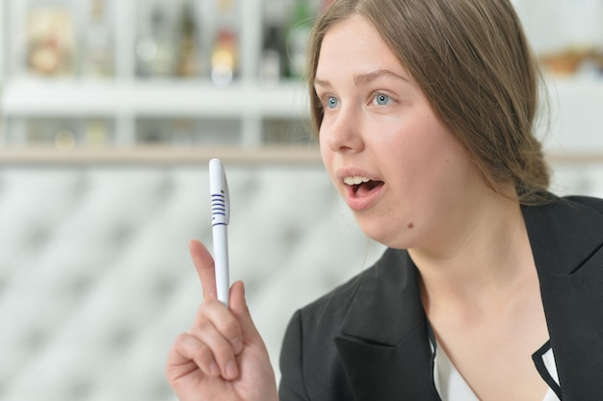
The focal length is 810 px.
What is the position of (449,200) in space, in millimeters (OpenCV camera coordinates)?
(184, 0, 1007)

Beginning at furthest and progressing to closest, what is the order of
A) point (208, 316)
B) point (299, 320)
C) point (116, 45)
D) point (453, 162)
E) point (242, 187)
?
point (116, 45)
point (242, 187)
point (299, 320)
point (453, 162)
point (208, 316)

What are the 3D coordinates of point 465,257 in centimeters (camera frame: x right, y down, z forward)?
(22, 8, 107)

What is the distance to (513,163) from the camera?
3.50ft

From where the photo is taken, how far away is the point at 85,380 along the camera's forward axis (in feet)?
5.52

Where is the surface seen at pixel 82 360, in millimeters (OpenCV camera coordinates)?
(-457, 333, 1688)

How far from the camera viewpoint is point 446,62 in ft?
3.14

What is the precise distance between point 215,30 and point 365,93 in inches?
101

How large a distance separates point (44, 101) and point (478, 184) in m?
2.46

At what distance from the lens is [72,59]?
3.30m

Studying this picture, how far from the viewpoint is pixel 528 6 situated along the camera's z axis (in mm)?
3564

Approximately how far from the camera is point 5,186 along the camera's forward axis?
168 cm

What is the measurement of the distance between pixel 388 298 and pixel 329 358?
0.12 metres

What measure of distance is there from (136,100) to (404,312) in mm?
2316

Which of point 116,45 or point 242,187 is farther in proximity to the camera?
point 116,45

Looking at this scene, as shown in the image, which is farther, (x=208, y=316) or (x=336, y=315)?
(x=336, y=315)

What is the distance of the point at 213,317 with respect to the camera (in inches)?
32.7

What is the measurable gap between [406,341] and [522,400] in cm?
16

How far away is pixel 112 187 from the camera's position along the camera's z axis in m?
1.71

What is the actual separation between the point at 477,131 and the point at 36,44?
8.75 feet

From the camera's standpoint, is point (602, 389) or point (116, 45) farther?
point (116, 45)

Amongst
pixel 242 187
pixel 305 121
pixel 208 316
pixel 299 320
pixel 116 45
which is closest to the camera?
pixel 208 316

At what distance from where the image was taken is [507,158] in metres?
1.05
